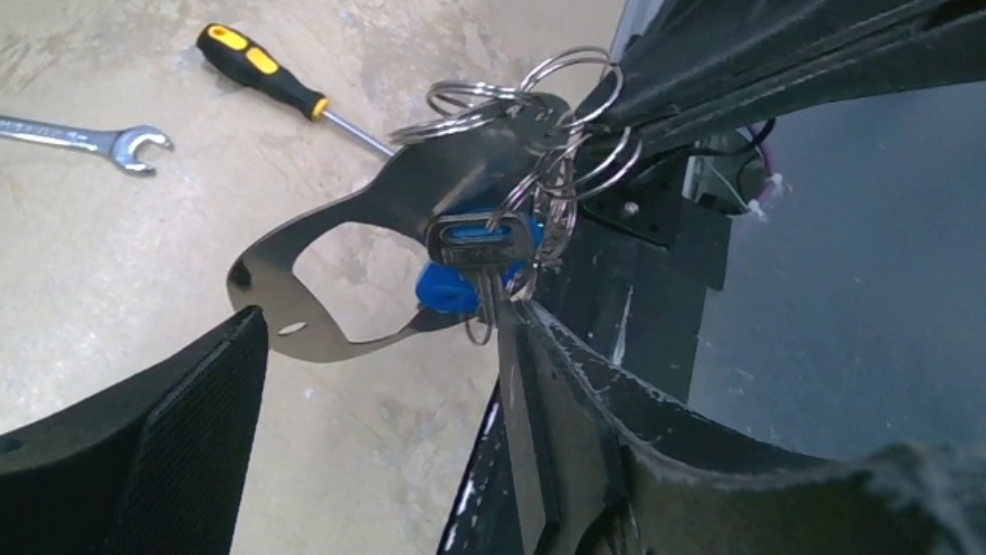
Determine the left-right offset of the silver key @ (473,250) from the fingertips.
Right 0.018 m.
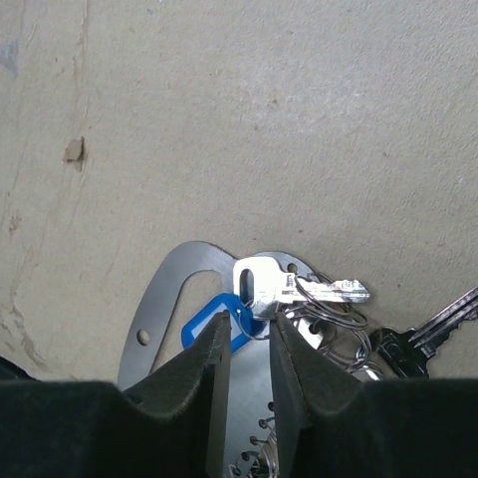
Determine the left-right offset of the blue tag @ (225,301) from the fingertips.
Left 0.010 m.
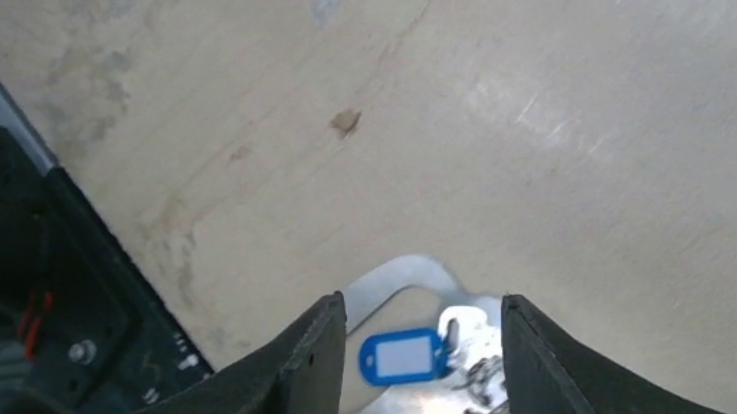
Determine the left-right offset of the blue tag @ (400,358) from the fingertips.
Left 0.011 m.
